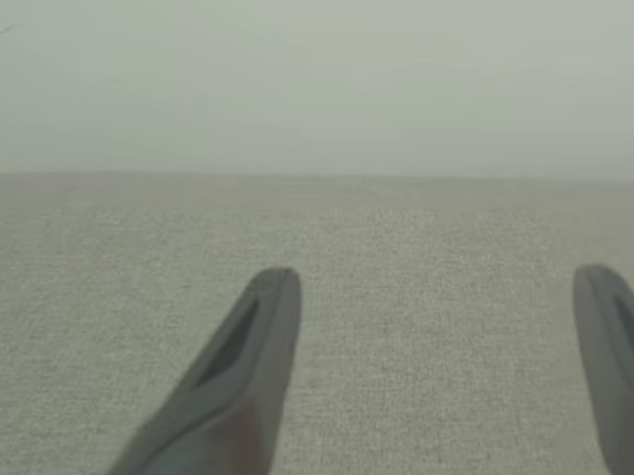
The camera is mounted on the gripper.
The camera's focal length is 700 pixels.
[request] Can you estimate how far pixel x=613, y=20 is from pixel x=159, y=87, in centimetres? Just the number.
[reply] 39.7
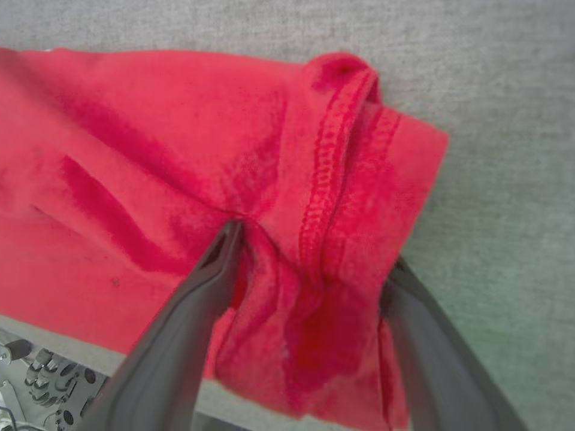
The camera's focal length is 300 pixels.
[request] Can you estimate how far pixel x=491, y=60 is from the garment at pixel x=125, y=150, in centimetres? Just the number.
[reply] 12.4
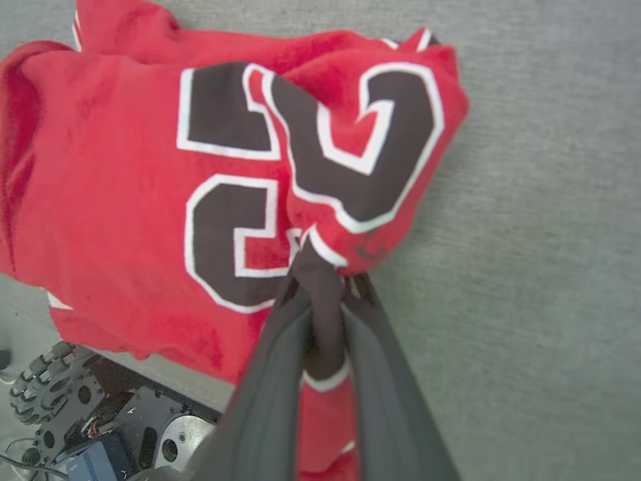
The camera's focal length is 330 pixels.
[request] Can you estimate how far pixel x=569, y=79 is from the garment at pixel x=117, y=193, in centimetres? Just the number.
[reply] 17.4
